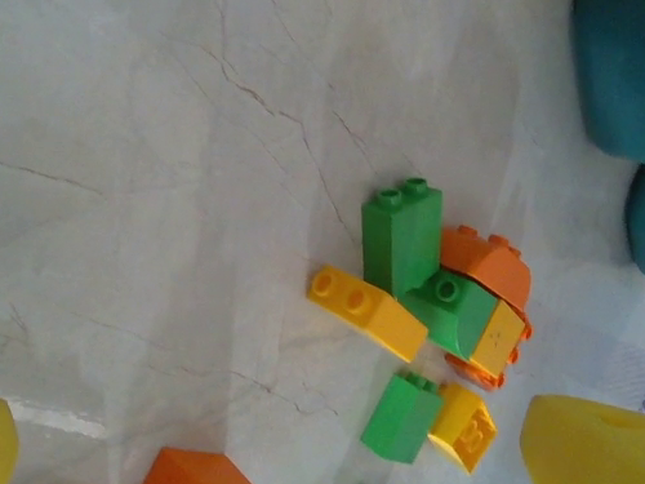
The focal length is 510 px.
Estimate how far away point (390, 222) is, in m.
0.192
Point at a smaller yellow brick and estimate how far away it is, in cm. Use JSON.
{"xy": [341, 293], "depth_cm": 18.2}
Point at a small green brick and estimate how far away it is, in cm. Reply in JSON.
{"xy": [453, 303], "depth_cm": 21.3}
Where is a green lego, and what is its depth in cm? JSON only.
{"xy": [401, 217], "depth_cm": 19.4}
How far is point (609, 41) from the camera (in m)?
0.247
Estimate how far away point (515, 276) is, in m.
0.234
